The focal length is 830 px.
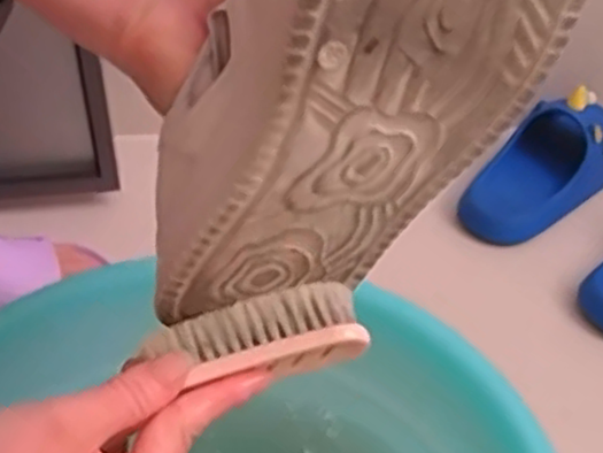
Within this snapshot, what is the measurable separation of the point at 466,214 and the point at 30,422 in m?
0.574

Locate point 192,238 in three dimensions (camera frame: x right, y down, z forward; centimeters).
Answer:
(-4.3, 0.5, 33.0)

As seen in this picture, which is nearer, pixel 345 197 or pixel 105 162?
pixel 345 197

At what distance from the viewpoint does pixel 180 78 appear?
35.5 centimetres

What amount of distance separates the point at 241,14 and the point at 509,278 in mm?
499

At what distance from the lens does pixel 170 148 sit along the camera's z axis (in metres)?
0.364

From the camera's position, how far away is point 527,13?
288 millimetres

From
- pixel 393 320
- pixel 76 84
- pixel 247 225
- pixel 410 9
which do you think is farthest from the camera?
pixel 76 84

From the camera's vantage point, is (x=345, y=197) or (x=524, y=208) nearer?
(x=345, y=197)

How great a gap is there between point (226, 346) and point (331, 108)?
0.114m

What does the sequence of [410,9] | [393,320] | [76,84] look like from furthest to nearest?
[76,84]
[393,320]
[410,9]

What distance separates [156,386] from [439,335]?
0.218 metres

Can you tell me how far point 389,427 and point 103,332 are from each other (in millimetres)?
192

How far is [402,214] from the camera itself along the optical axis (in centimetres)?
34.6

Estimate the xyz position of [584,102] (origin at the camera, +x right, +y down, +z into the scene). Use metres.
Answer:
(0.281, -0.122, 0.835)

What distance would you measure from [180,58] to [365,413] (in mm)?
283

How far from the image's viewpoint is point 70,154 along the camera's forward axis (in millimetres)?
783

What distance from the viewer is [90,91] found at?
0.740 metres

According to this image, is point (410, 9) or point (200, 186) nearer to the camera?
point (410, 9)

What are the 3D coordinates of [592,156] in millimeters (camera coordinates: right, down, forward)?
(289, -68, 829)

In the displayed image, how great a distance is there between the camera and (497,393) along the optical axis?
0.457 meters

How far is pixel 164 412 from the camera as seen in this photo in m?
0.330

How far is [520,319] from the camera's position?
730 millimetres
